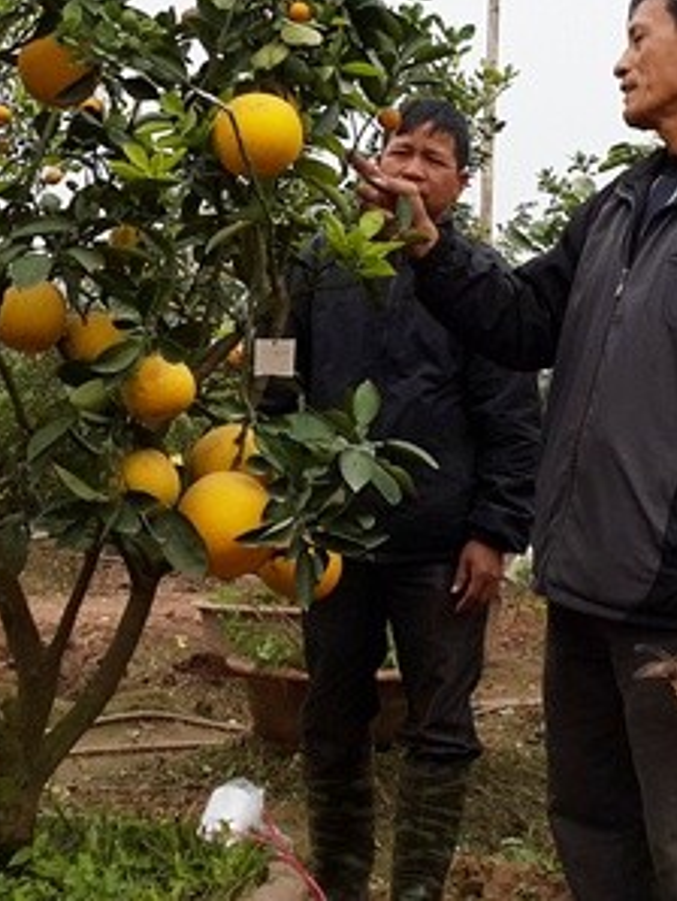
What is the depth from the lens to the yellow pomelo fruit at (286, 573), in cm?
212.5
